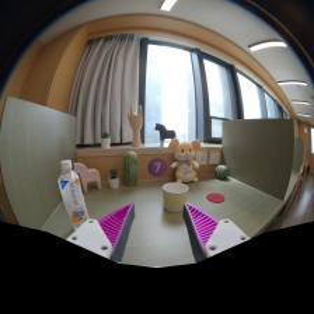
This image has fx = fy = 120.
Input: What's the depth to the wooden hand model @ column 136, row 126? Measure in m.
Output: about 0.775 metres
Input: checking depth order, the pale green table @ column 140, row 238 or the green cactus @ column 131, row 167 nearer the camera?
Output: the pale green table
